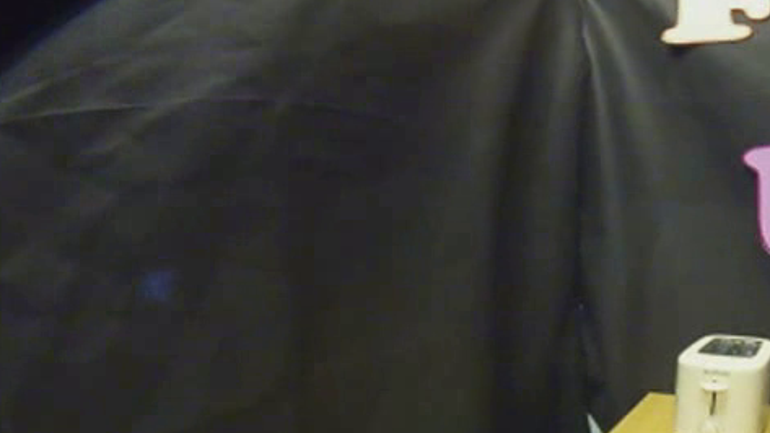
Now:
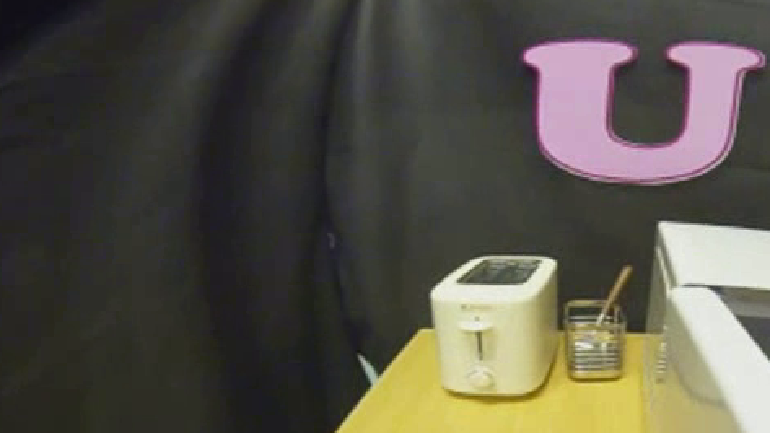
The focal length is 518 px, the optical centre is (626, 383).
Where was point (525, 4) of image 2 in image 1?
[735, 104]
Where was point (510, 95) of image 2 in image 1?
[730, 190]
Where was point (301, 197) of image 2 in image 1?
[559, 269]
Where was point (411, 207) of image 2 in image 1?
[652, 287]
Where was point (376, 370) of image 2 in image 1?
[602, 424]
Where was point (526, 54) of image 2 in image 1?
[746, 156]
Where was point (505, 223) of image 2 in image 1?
[734, 309]
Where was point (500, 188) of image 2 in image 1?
[729, 277]
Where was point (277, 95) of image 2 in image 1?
[539, 179]
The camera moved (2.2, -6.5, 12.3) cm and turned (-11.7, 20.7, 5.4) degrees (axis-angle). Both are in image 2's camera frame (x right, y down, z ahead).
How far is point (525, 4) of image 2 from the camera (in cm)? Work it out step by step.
Same point in image 1: (735, 104)
Lens distortion: too large to triangulate
Depth ≈ 52.7 cm
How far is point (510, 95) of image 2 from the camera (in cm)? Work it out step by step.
Same point in image 1: (730, 190)
Lens distortion: too large to triangulate
Depth ≈ 60.9 cm
